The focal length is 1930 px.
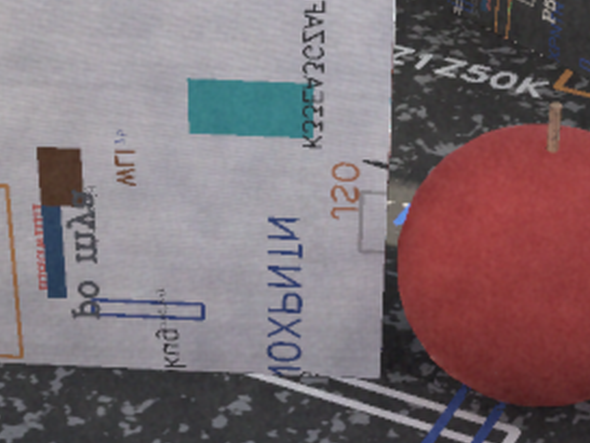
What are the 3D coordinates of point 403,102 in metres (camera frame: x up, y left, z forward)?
(0.032, -0.029, 0.523)

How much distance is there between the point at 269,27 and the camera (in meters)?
0.374

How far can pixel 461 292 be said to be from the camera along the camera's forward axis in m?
0.383

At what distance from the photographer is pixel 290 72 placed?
1.242 ft

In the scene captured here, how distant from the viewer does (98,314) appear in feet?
1.355

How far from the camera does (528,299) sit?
1.236 ft

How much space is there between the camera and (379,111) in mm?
382

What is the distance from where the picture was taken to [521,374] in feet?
1.266

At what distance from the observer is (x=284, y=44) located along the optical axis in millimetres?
375

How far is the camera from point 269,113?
0.384 metres

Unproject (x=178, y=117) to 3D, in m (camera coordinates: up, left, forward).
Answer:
(0.021, 0.023, 0.386)

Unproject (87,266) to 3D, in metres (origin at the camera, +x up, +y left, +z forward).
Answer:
(-0.010, 0.043, 0.407)
